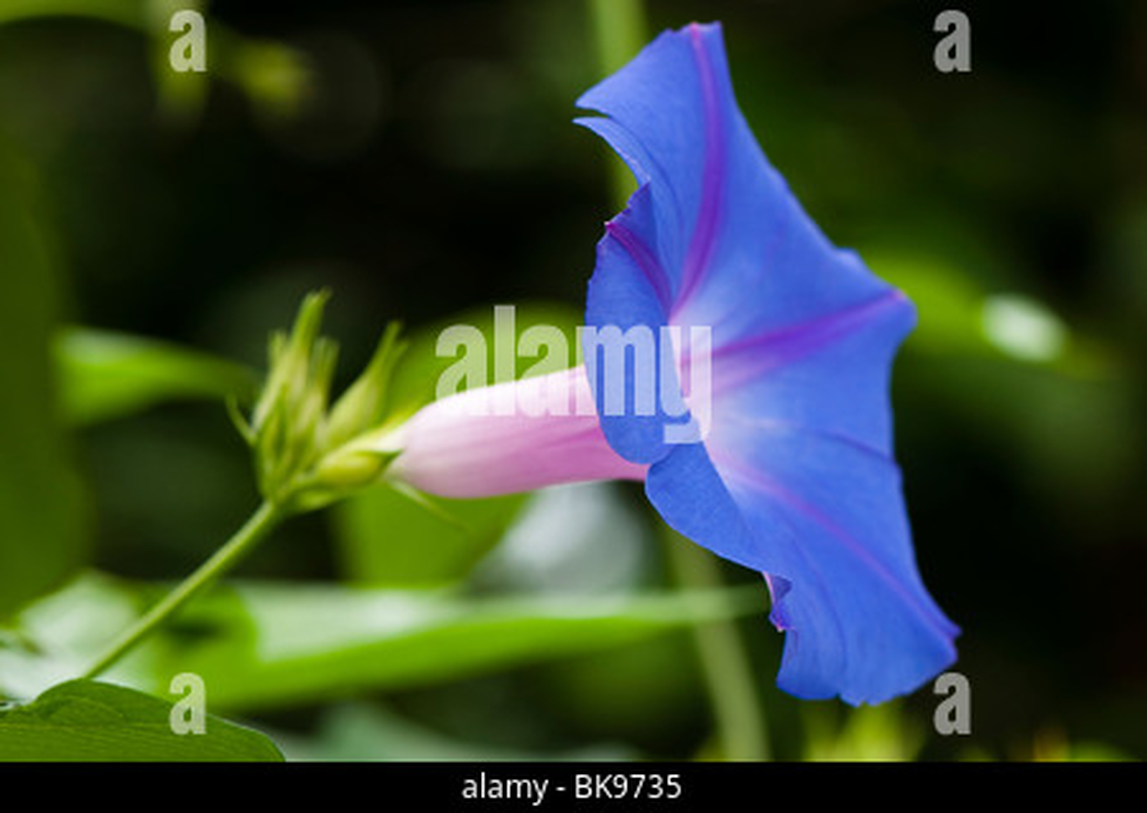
[request] If I drew a straight line from the broad green leaf seen at (x=406, y=635) to the blue morning glory flower seen at (x=750, y=398), how long would it be (cm)? Digits only.
[reply] 5.4
[request] If I drew a straight line from the green stem seen at (x=722, y=661) to the pink flower tube seen at (x=508, y=439), how long would it be (cm)? Digits only.
[reply] 11.3
[request] If I drew a straight line from pixel (x=885, y=584) to pixel (x=880, y=485), how long would it be (cm)? Digits only.
[reply] 2.0
[request] If I drew a straight line from pixel (x=296, y=663) to pixel (x=799, y=251), how long would it be (cm)? Digits only.
[reply] 8.4
[request] Give the depth of the pink flower tube relative to the camera. (Unit: cm) Digits only.
[reply] 26.0
[request] Give the depth of the broad green leaf seen at (x=406, y=635) relative to the camera. (Unit: cm) Digits only.
[reply] 29.4
[request] camera to the blue morning glory flower distance pls
(Unit: cm) Digits only.
[reply] 28.8
